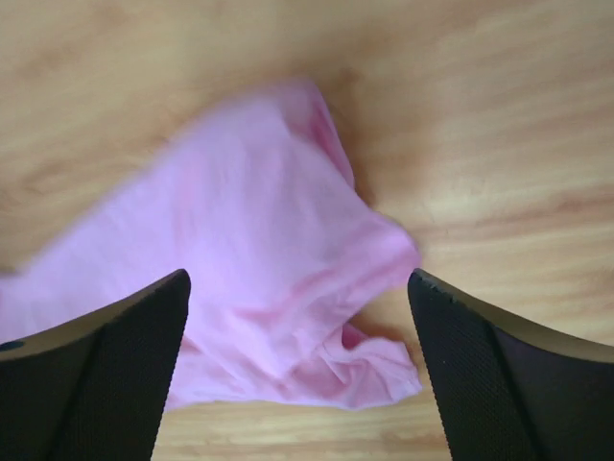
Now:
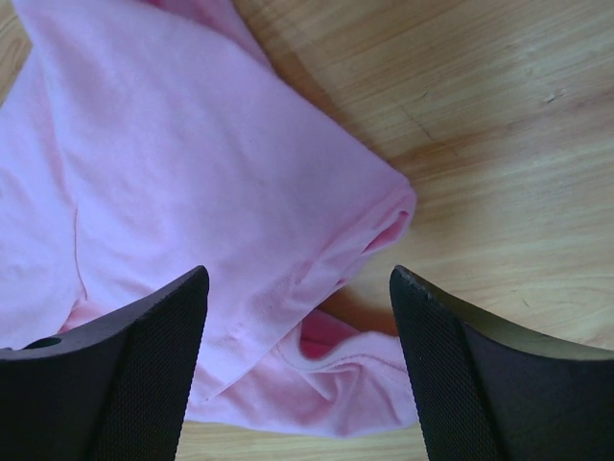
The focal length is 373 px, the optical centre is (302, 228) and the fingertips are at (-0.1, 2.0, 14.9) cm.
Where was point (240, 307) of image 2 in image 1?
[300, 314]
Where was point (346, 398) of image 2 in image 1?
[357, 382]
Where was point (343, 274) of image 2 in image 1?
[371, 295]
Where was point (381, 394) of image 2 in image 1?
[380, 380]
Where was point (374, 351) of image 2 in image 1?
[379, 351]
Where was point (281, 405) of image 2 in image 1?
[311, 386]
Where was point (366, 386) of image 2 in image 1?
[370, 375]
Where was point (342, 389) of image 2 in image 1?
[354, 376]
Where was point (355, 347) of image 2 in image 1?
[367, 347]
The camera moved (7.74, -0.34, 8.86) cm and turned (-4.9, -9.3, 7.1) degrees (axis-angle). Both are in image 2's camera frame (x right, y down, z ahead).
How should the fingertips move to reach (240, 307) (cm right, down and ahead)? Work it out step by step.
Match in image 1: (300, 314)
Lens distortion: small
With the camera's turn undone = (300, 314) rotated by (4.9, 9.3, -7.1) degrees = (369, 278)
Shift in x = 369 - 240 = 129 px
Pixels from centre = 369 - 302 = 67 px
Depth = (focal length · move right - pixels from centre · move ahead) / shift = (373 · 7.74 - 67 · 8.86) / 129 = (2887.02 - 593.62) / 129 = 2293.4 / 129 = 17.8 cm
Right of the camera = (x - centre x) · depth / focal length = (240 - 302) · 17.8 / 373 = -3.0 cm
Down from the camera = (y - centre y) · depth / focal length = (307 - 228) · 17.8 / 373 = 3.8 cm
From the fingertips = (right, down, depth) - fingertips = (-3.0, 3.8, 17.8) - (-0.1, 2.0, 14.9) = (-2.9, 1.8, 2.9) cm
Is that point where the fingertips would close? no
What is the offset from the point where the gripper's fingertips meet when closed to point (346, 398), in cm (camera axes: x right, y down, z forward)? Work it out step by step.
Match in image 1: (357, 382)
Lens distortion: small
With the camera's turn undone = (357, 382) rotated by (4.9, 9.3, -7.1) degrees = (435, 340)
Shift in x = 435 - 346 = 89 px
Pixels from centre = 435 - 302 = 133 px
Depth = (focal length · move right - pixels from centre · move ahead) / shift = (373 · 7.74 - 133 · 8.86) / 89 = (2887.02 - 1178.38) / 89 = 1708.64 / 89 = 19.2 cm
Right of the camera = (x - centre x) · depth / focal length = (346 - 302) · 19.2 / 373 = 2.3 cm
Down from the camera = (y - centre y) · depth / focal length = (398 - 228) · 19.2 / 373 = 8.8 cm
From the fingertips = (right, down, depth) - fingertips = (2.3, 8.8, 19.2) - (-0.1, 2.0, 14.9) = (2.4, 6.8, 4.3) cm
Is that point where the fingertips would close? no
